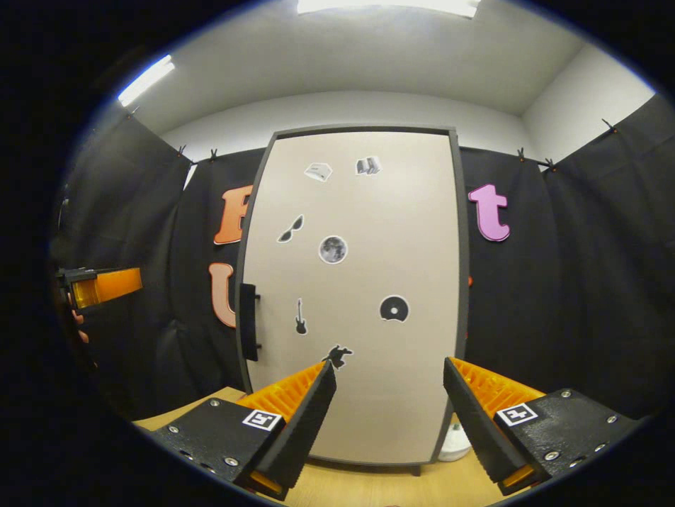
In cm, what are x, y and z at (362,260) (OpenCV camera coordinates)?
(4.2, 1.3, 37.2)

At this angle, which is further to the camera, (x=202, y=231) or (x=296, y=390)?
(x=202, y=231)

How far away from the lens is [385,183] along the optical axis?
387 mm

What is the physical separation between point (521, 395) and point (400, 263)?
30.8 cm

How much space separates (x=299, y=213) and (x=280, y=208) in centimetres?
4.1

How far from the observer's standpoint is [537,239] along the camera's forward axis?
702mm

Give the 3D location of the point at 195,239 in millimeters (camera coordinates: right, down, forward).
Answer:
(-586, -67, 796)

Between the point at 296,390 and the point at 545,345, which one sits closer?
the point at 296,390

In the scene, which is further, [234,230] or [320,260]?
[234,230]

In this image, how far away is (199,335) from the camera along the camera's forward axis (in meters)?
0.803

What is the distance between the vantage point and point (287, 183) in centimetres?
41.8

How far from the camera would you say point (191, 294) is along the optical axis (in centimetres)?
79.6

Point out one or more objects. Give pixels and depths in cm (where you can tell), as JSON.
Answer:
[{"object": "wooden table", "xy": [369, 487]}, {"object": "tall cabinet", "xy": [355, 281], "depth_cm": 36.9}, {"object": "dark handle", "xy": [248, 320]}]

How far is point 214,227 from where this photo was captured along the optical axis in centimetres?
80.0

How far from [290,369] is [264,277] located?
0.193m

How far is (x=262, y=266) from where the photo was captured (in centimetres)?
39.5

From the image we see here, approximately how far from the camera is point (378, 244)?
371 mm

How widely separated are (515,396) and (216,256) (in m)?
0.920
